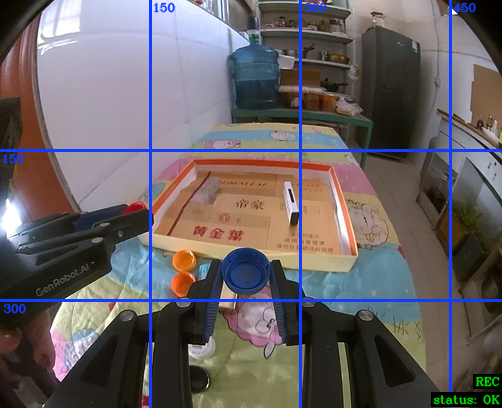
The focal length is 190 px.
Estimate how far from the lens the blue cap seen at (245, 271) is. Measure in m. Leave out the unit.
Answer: 0.121
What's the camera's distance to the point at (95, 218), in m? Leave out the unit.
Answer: 0.127
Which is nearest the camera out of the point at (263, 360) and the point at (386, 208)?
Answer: point at (263, 360)
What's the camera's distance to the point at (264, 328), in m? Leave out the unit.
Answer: 0.173
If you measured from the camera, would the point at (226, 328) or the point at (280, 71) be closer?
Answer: point at (226, 328)
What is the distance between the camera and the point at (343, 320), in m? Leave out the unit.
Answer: 0.065
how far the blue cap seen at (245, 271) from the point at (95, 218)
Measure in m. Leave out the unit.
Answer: 0.132
